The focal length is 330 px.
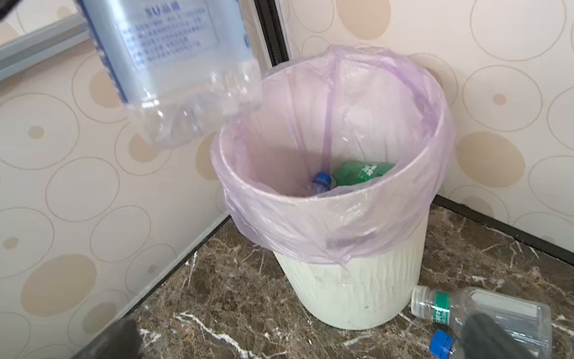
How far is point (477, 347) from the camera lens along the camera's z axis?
88 mm

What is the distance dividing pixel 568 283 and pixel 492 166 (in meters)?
0.183

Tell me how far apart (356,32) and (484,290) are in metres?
0.421

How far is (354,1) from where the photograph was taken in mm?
525

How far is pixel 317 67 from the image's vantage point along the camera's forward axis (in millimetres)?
482

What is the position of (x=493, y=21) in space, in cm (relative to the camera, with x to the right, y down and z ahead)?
(26.8, -19.2, 40.3)

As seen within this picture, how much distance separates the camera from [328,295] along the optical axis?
17.45 inches

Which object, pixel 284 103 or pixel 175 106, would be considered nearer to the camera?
pixel 175 106

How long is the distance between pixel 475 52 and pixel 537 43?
0.242 feet

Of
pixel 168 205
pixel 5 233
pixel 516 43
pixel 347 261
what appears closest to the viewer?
pixel 347 261

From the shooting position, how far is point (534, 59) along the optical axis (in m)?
0.400

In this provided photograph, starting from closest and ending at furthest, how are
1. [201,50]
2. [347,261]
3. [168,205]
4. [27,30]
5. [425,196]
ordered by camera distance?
[201,50]
[425,196]
[347,261]
[27,30]
[168,205]

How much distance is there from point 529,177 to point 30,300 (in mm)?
804

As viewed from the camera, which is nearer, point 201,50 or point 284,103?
point 201,50

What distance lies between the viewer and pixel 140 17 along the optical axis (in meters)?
0.120

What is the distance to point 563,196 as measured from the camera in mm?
489

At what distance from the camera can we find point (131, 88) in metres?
0.130

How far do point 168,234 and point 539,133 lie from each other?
0.669 metres

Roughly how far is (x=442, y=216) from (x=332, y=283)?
0.300 m

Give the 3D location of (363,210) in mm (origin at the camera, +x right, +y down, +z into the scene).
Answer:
(68, 24, 297)

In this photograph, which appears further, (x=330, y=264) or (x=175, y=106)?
(x=330, y=264)

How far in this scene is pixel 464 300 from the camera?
17.80 inches

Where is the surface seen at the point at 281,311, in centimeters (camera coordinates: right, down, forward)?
(-0.8, 19.6, 56.4)
